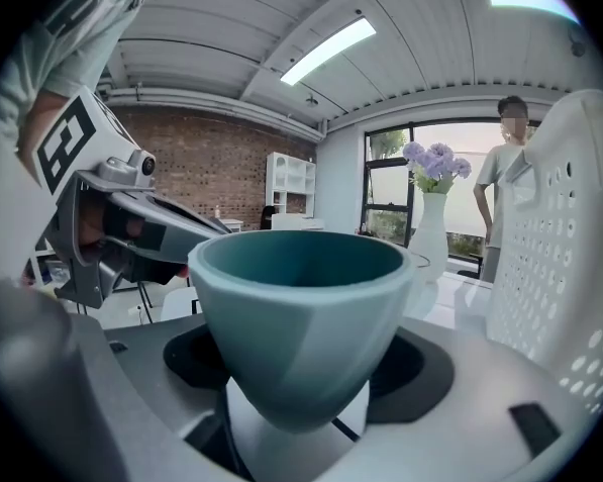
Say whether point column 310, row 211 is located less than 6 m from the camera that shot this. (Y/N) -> Y.
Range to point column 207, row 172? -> 2.09 m.
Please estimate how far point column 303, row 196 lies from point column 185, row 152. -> 2.38 m.
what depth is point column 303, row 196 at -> 3.28 m.
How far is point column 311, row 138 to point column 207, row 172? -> 2.27 m.
